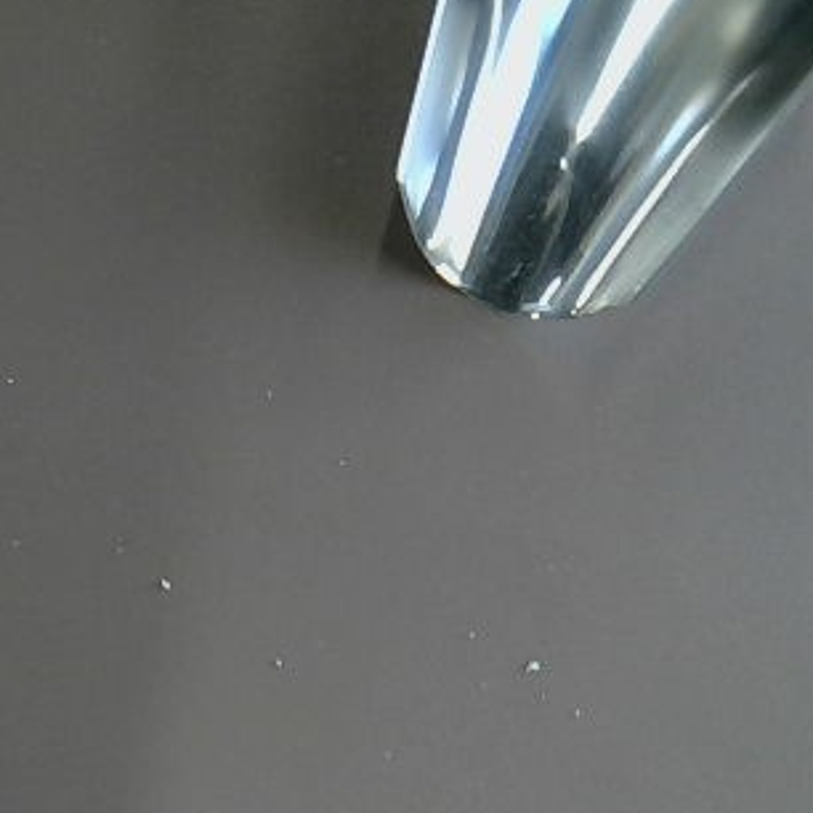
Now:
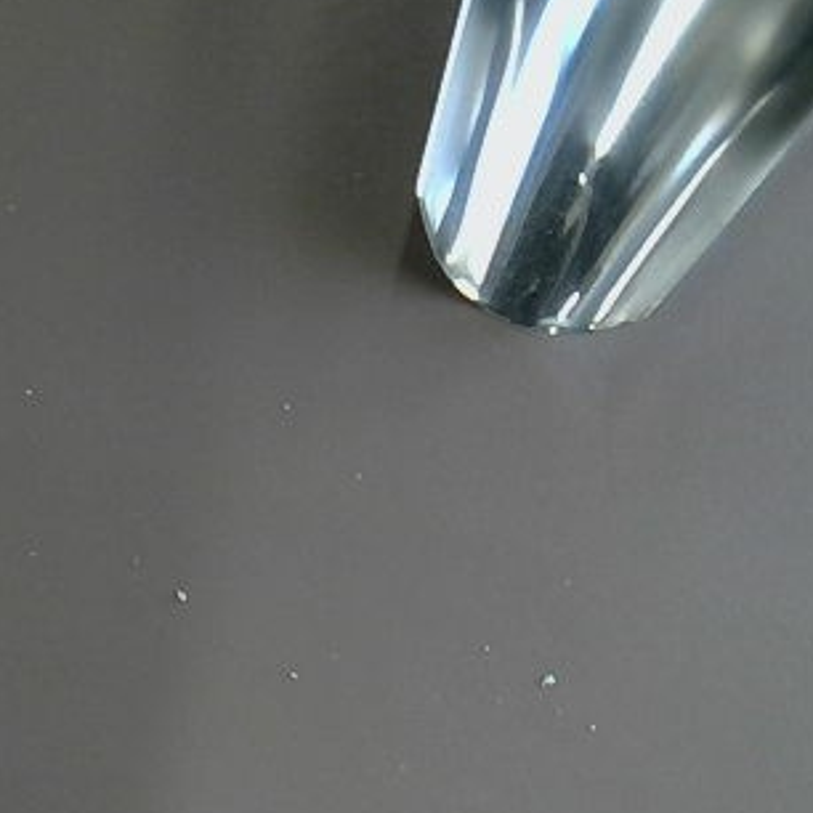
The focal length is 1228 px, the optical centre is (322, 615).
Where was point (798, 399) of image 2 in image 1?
[780, 384]
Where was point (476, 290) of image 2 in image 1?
[458, 276]
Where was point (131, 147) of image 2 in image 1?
[111, 133]
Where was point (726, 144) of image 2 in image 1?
[706, 128]
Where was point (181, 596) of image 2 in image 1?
[165, 585]
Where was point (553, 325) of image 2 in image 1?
[536, 310]
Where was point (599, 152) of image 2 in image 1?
[579, 137]
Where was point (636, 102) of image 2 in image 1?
[616, 87]
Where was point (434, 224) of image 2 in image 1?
[415, 209]
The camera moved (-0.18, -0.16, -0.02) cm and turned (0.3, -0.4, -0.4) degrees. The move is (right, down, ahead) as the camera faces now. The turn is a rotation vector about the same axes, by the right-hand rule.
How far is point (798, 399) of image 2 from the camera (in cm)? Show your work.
In image 1: (780, 384)
Lens distortion: small
Without the rotation = (780, 384) rotated by (-0.3, 0.4, 0.4) degrees = (791, 393)
Disparity in x = 791 - 798 = -7 px, too small to triangulate
Depth by eye: about 33.0 cm
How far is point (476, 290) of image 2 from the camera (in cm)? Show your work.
In image 1: (458, 276)
Lens distortion: small
Without the rotation = (458, 276) rotated by (-0.3, 0.4, 0.4) degrees = (469, 284)
Disparity in x = 469 - 476 = -7 px, too small to triangulate
Depth by eye: about 32.0 cm
